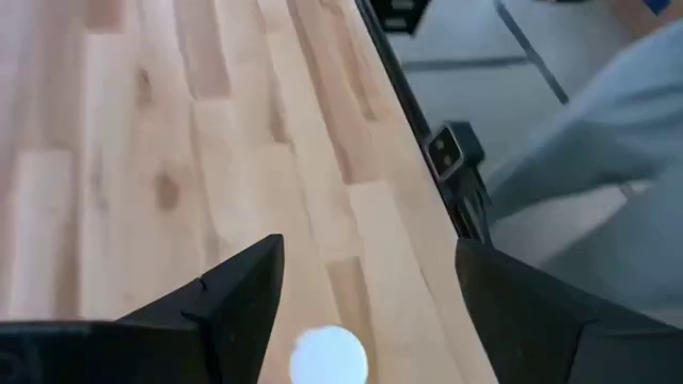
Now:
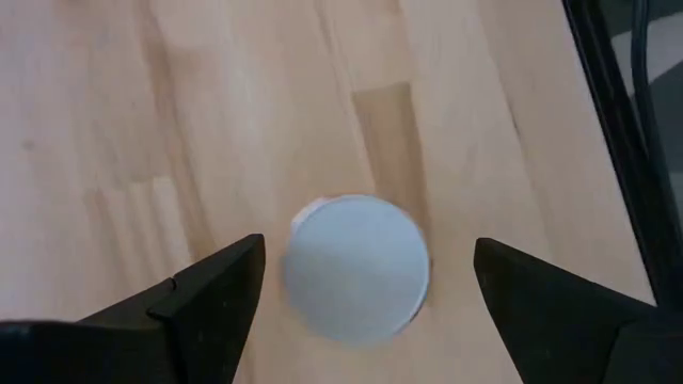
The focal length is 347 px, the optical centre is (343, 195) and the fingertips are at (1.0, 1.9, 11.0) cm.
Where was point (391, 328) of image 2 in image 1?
out of view
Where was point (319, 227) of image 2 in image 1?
[310, 352]
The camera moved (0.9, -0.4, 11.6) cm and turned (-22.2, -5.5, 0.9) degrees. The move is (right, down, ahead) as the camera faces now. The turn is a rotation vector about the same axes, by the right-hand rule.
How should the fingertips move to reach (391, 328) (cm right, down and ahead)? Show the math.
Same point in image 1: out of view, so can't triangulate
Depth by eye: about 10.5 cm
Right of the camera = (x - centre x) * depth / focal length = (391 - 343) * 10.5 / 347 = 1.5 cm
Down from the camera = (y - centre y) * depth / focal length = (328 - 195) * 10.5 / 347 = 4.0 cm
Offset = (right, down, depth) - fingertips = (1.5, 4.0, 10.5) - (1.0, 1.9, 11.0) = (0.5, 2.1, -0.5) cm
Is that point where the fingertips would close? no
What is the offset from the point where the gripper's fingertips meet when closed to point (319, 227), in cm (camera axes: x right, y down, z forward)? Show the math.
Same point in image 1: (310, 352)
Lens distortion: small
Without the rotation = (310, 352) rotated by (22.2, 5.5, -0.9) degrees = (346, 208)
Shift in x = 346 - 319 = 27 px
Pixels from centre = 346 - 343 = 3 px
Depth = (focal length * move right - pixels from centre * move ahead) / shift = (347 * 0.9 - 3 * 11.6) / 27 = (312.3 - 34.8) / 27 = 277.5 / 27 = 10.3 cm
Right of the camera = (x - centre x) * depth / focal length = (319 - 343) * 10.3 / 347 = -0.7 cm
Down from the camera = (y - centre y) * depth / focal length = (227 - 195) * 10.3 / 347 = 0.9 cm
Offset = (right, down, depth) - fingertips = (-0.7, 0.9, 10.3) - (1.0, 1.9, 11.0) = (-1.7, -1.0, -0.7) cm
Is that point where the fingertips would close? maybe
